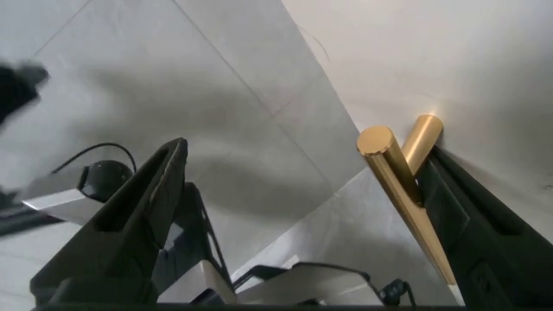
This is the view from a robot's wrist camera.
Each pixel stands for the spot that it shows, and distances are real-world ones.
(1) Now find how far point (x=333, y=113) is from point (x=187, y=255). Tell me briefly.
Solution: About 45.7 centimeters.
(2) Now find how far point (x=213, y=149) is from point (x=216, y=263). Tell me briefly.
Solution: About 26.3 centimeters.
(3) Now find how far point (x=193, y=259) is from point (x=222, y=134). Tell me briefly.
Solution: About 27.9 centimeters.
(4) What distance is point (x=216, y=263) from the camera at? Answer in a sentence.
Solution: Point (x=216, y=263) sits about 57.0 centimeters away.
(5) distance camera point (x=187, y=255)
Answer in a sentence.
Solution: Its depth is about 57.0 centimeters.
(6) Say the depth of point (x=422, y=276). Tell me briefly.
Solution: Roughly 67.7 centimeters.
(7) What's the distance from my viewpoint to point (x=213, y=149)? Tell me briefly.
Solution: Close to 69.6 centimeters.
